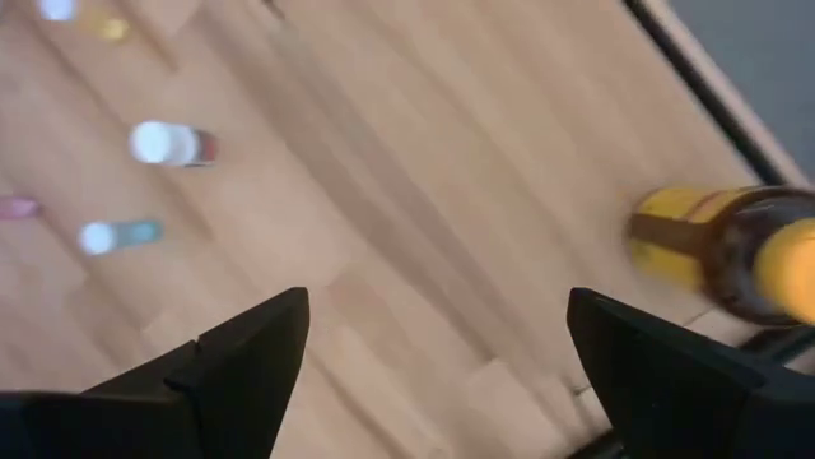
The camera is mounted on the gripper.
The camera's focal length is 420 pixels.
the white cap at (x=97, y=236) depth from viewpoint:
34.8 cm
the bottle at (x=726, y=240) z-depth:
20.4 cm
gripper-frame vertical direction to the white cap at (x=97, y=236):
down
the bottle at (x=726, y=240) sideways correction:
15.1 cm right
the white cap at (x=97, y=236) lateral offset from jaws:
27.0 cm left
